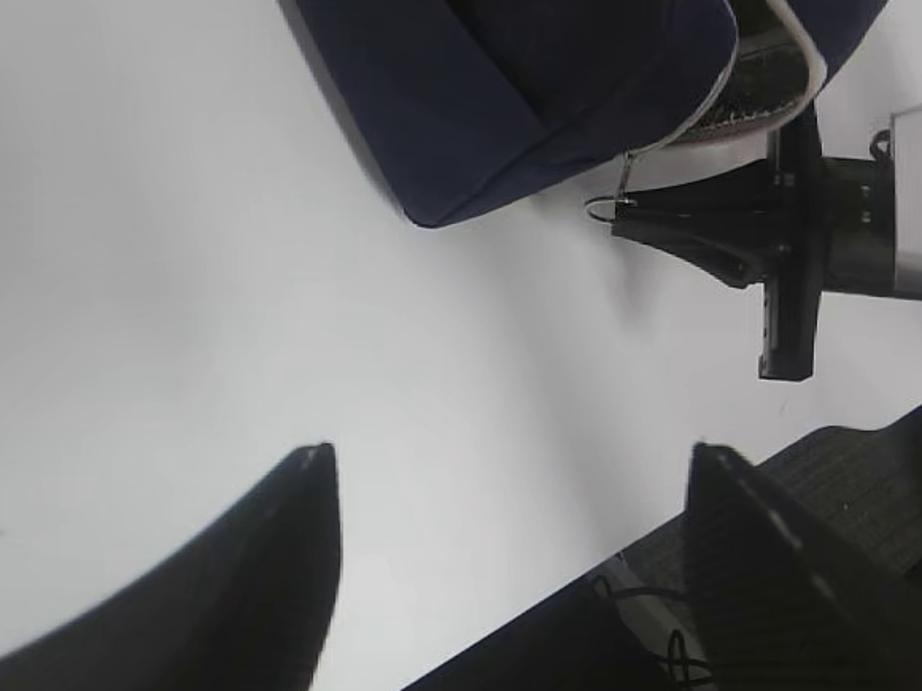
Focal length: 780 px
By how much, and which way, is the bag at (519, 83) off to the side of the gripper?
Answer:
0.9 cm right
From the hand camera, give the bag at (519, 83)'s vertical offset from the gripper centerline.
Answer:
4.1 cm up
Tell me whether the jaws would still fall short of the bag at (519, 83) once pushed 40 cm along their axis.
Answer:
no
